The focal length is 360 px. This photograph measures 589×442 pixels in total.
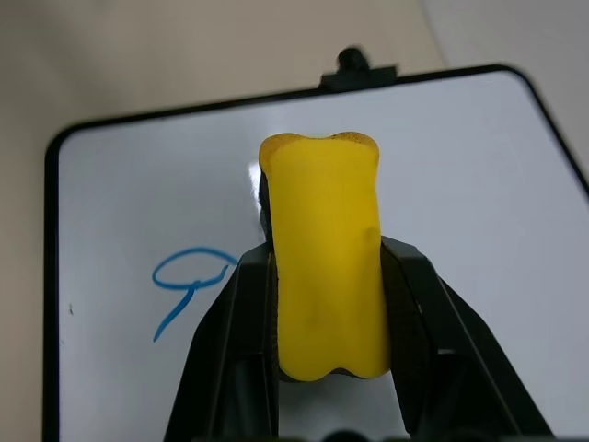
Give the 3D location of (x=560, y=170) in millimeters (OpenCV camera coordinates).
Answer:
(105, -19, 139)

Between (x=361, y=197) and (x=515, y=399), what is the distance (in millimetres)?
54

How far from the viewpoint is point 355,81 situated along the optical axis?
5.73 inches

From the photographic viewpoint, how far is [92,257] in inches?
4.42

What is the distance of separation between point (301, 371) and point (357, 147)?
0.196 ft

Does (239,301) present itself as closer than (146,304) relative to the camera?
Yes

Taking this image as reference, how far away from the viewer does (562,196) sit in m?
0.136

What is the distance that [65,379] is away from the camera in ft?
0.327

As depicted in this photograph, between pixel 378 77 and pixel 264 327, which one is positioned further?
pixel 378 77

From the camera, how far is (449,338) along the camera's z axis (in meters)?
0.063

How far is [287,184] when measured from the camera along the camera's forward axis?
9.4 centimetres

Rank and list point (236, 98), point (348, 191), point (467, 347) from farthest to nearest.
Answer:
point (236, 98) > point (348, 191) > point (467, 347)

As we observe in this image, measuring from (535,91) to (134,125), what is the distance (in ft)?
0.530

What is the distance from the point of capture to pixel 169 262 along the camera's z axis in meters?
0.115

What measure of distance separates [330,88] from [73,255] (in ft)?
0.358

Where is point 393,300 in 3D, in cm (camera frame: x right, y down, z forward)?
(2.3, 1.8, 8.2)

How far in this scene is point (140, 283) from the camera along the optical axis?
11.2cm

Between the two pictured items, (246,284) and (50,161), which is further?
(50,161)

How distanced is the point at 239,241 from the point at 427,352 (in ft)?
0.234

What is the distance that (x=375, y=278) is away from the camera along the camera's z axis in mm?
87

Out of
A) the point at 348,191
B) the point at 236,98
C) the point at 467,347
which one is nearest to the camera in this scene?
the point at 467,347

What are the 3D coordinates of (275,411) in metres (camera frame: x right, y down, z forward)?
(-0.003, 0.037, 0.070)
